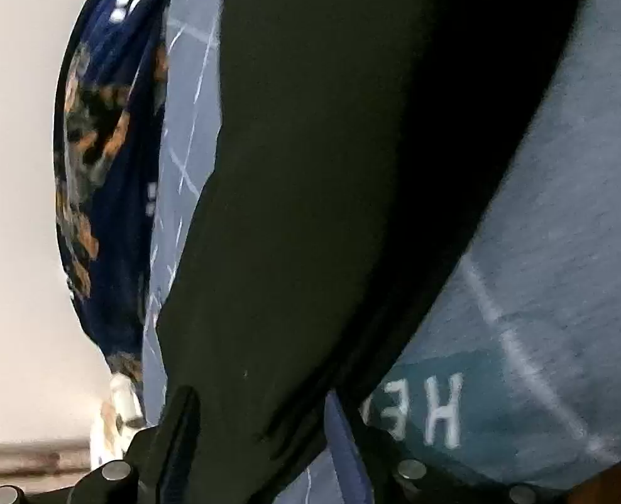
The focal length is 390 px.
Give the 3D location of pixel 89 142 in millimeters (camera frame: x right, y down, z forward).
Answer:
(-283, -153, 434)

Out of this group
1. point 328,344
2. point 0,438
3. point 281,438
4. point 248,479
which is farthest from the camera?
point 0,438

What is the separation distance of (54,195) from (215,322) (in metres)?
0.58

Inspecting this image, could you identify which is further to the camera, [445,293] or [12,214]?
[12,214]

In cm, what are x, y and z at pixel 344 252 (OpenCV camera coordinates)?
(1.0, 0.0, 11.2)

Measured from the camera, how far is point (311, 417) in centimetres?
13.8

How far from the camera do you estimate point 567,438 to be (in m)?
0.06

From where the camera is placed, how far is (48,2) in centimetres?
40.1

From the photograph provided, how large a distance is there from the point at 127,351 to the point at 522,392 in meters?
0.73

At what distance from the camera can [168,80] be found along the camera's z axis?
39.7cm

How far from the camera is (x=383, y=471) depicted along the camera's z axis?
0.247 feet

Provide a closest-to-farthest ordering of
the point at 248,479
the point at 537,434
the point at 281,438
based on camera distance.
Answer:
the point at 537,434 → the point at 281,438 → the point at 248,479

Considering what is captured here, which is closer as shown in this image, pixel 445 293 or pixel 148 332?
pixel 445 293

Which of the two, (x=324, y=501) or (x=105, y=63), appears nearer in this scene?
(x=324, y=501)

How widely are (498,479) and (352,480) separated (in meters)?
0.04

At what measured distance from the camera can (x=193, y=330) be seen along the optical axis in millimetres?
276

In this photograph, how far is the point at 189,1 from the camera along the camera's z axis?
330 mm

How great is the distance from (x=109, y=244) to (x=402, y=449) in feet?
1.73

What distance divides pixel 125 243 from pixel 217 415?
36.8cm

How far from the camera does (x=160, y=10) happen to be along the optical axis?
39.3 cm

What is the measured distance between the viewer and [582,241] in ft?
0.19

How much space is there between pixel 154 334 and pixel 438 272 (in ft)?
1.79

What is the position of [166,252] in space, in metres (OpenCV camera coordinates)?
(-0.168, -0.001, 0.432)
